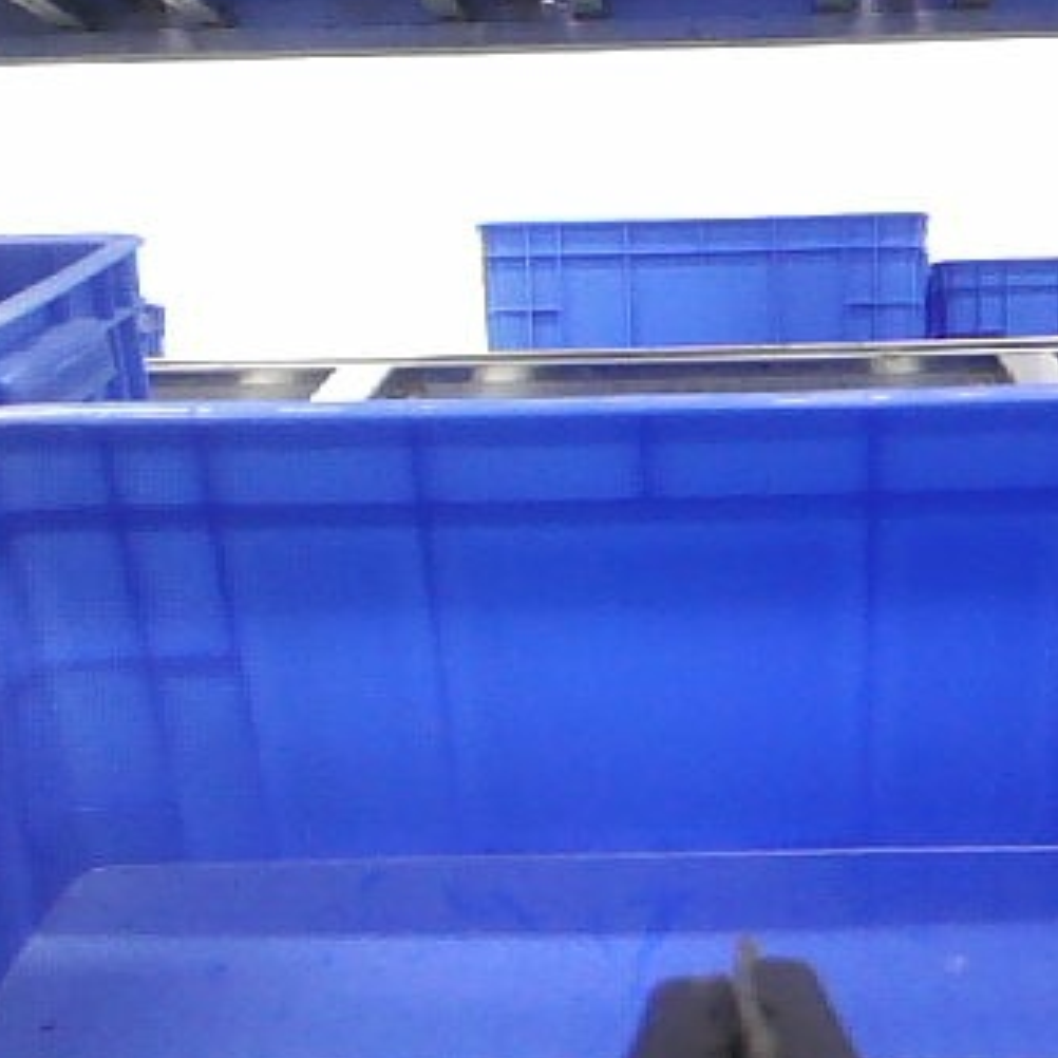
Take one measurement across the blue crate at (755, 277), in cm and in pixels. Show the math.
Real size ≈ 42.1 cm
Opposite edges: (487, 287), (927, 276)
Size in pixels = √((927 − 487)² + (287 − 276)²) = 440 px
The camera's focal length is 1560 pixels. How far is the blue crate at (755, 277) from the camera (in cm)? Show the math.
Distance = focal length × real size ÷ size in pixels = 1560 × 42.1 ÷ 440 = 149.3 cm
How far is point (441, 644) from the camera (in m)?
0.500
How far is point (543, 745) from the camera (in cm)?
51.5
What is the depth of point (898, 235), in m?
1.481
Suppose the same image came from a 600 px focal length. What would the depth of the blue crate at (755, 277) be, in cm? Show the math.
Distance = focal length × real size ÷ size in pixels = 600 × 42.1 ÷ 440 = 57.4 cm
